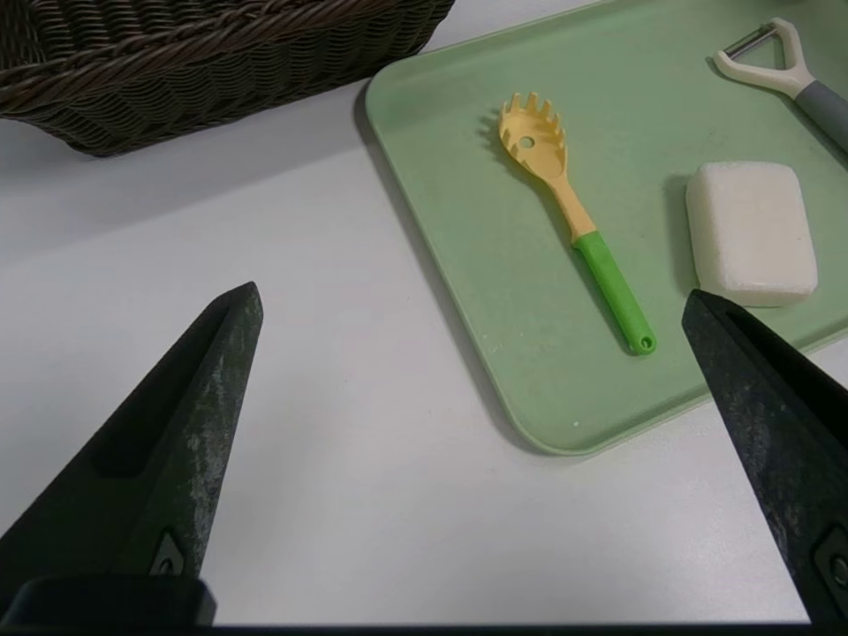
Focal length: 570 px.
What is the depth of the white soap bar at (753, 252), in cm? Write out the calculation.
Actual size ≈ 8.6 cm
Endpoints: (741, 161), (761, 306)
Size in the image = sqrt((761 - 741)^2 + (306 - 161)^2) = 146 px
Distance = focal length * actual size / size in the image = 570 * 8.6 / 146 = 33.6 cm
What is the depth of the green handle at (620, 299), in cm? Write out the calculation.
Actual size ≈ 7.5 cm
Endpoints: (584, 235), (649, 352)
Size in the image = sqrt((649 - 584)^2 + (352 - 235)^2) = 134 px
Distance = focal length * actual size / size in the image = 570 * 7.5 / 134 = 31.9 cm
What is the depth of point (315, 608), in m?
0.27
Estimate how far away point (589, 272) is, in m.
0.34
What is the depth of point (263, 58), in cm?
30.1
